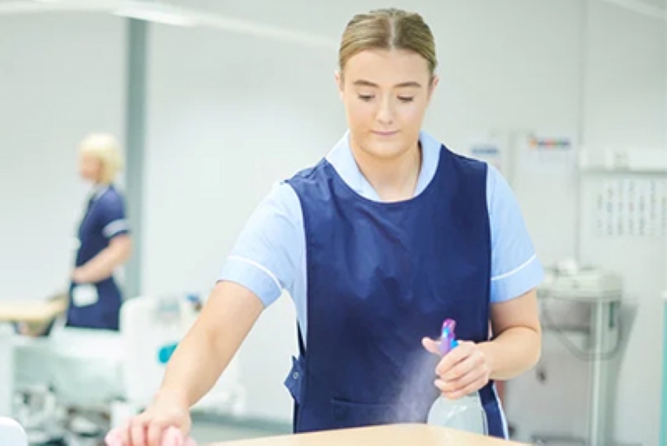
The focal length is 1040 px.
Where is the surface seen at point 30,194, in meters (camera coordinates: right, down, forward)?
(-1.62, -0.15, 5.54)

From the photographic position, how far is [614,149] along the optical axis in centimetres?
466

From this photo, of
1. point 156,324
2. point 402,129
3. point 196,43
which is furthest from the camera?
point 196,43

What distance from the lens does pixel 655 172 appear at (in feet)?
15.4

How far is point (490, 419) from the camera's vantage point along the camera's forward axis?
150cm

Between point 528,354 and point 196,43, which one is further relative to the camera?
point 196,43

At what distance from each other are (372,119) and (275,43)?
12.5 ft

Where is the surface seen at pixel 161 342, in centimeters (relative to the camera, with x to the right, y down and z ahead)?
(-70, 48, 422)

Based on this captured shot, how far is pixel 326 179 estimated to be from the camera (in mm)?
1477

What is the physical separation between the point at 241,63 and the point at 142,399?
1.85 metres

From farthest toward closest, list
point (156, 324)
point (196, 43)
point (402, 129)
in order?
1. point (196, 43)
2. point (156, 324)
3. point (402, 129)

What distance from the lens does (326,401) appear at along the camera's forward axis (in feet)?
4.85

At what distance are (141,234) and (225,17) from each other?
1.24 metres

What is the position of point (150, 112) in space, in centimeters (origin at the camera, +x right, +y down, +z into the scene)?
(-95, -57, 537)

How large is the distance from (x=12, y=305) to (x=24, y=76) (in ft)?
4.47

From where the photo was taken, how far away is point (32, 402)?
469 centimetres

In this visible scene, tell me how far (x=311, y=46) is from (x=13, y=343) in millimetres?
1972

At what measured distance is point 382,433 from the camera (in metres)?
1.17

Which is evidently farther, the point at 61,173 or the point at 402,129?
the point at 61,173

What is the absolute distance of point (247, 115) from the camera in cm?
522

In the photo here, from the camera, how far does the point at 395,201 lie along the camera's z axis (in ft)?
4.88

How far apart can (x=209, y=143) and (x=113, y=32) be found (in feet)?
2.59
